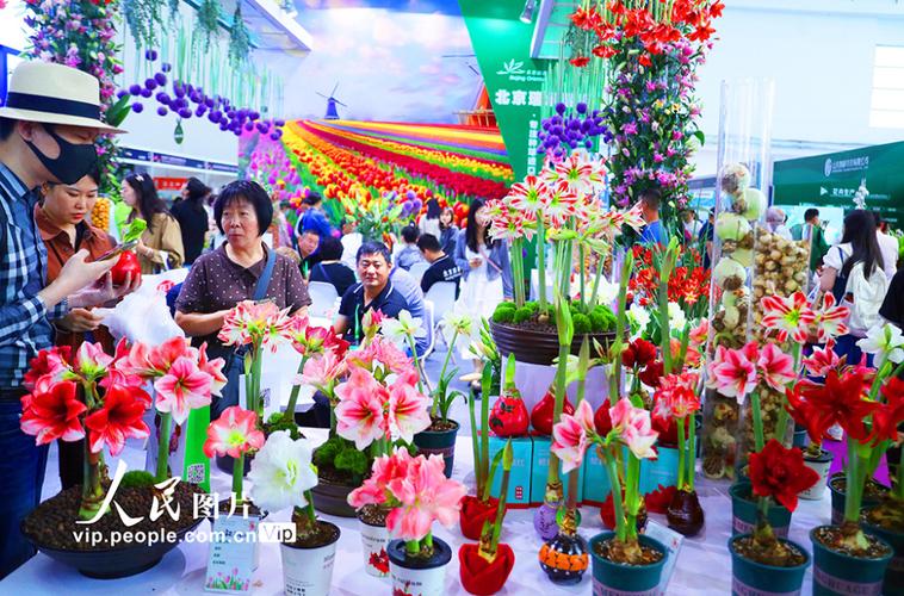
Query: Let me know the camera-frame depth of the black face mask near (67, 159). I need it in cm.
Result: around 293.9cm
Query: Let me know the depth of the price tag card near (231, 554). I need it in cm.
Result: around 244.9cm
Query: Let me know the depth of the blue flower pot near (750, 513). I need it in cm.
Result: around 264.5cm
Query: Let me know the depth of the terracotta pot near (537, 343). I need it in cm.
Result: around 306.5cm
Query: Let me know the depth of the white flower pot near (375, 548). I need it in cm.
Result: around 251.8cm
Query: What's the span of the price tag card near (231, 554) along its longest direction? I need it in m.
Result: around 0.175m
